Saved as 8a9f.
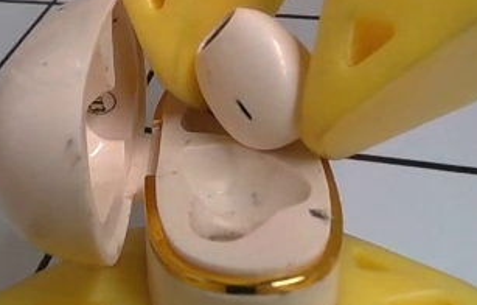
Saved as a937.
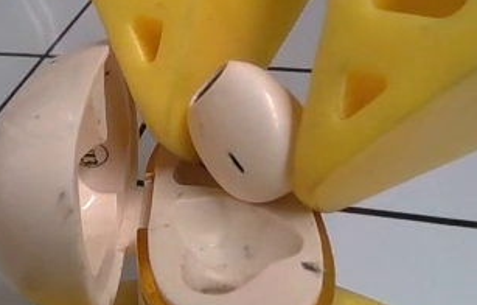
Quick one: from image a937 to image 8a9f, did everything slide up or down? Up.
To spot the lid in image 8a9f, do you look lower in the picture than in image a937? No.
